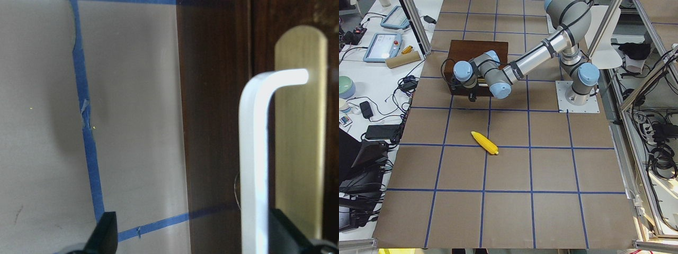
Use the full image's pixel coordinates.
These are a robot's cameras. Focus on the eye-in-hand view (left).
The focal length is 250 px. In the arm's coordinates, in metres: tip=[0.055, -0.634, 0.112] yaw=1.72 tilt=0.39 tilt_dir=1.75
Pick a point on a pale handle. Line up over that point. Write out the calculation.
Pale handle: at (253, 159)
Going straight down, the gripper lands at: (143, 172)
Gap right in the picture ≈ 0.014 m
Gap up in the picture ≈ 0.045 m
Picture right, in the arm's axes = (cos(yaw), sin(yaw)) = (cos(1.72), sin(1.72)) = (-0.149, 0.989)
Picture up, in the arm's axes = (-sin(yaw), cos(yaw)) = (-0.989, -0.149)
Move = gap right × picture right + gap up × picture up = 0.014 × (-0.149, 0.989) + 0.045 × (-0.989, -0.149) = (-0.047, 0.007) m
Target = tip + move = (0.055, -0.634) + (-0.047, 0.007) = (0.008, -0.627) m
Distance to move = √((-0.047)² + 0.007²) = 0.048 m
Lined up before moving (within 0.02 m)? 0.048 ≥ 0.02, so no
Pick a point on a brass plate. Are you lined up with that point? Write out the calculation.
Brass plate: at (302, 132)
Going straight down, the gripper lands at: (143, 172)
Gap right in the picture ≈ 0.043 m
Gap up in the picture ≈ 0.056 m
Picture right, in the arm's axes = (cos(yaw), sin(yaw)) = (cos(1.72), sin(1.72)) = (-0.149, 0.989)
Picture up, in the arm's axes = (-sin(yaw), cos(yaw)) = (-0.989, -0.149)
Move = gap right × picture right + gap up × picture up = 0.043 × (-0.149, 0.989) + 0.056 × (-0.989, -0.149) = (-0.062, 0.034) m
Target = tip + move = (0.055, -0.634) + (-0.062, 0.034) = (-0.007, -0.600) m
Distance to move = √((-0.062)² + 0.034²) = 0.071 m
Lined up (within 0.02 m)? 0.071 ≥ 0.02, so no
